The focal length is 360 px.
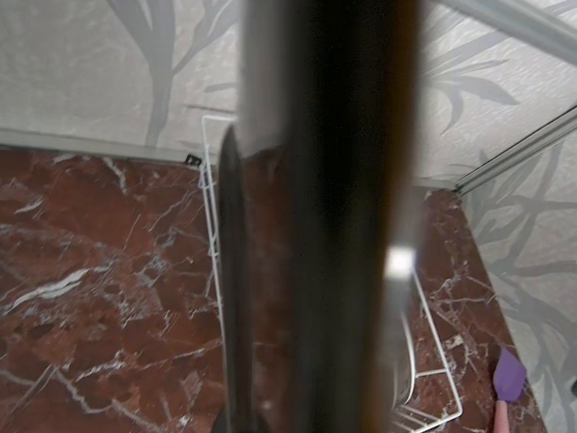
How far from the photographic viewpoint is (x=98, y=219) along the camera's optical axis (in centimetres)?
50.3

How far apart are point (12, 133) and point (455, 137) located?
0.826 metres

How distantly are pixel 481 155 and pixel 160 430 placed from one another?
34.38 inches

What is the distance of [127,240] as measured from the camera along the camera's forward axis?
510 millimetres

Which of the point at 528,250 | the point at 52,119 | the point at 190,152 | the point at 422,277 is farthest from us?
the point at 528,250

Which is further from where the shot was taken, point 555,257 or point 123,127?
point 555,257

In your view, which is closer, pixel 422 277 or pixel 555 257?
pixel 422 277

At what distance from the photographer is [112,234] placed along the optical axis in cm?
50.2

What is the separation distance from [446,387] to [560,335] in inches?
13.22

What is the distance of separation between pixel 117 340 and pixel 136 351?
28mm

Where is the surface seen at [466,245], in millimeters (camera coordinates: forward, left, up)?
(887, -425, -66)

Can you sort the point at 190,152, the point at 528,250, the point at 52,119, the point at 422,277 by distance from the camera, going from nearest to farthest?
the point at 52,119
the point at 190,152
the point at 422,277
the point at 528,250

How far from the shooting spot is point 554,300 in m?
0.833

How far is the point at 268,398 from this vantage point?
16.9 centimetres

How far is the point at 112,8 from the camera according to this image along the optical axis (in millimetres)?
396

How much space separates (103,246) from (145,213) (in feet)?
0.253

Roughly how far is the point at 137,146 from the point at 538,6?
611mm

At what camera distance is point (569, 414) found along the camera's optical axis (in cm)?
79.7

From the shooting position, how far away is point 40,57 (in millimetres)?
424

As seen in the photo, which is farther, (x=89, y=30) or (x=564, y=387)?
(x=564, y=387)

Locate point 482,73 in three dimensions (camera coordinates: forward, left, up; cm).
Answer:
(63.7, -33.1, 22.8)

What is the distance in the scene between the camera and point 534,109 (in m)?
0.772

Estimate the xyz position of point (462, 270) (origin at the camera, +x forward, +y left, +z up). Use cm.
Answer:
(84.4, -39.5, -11.5)
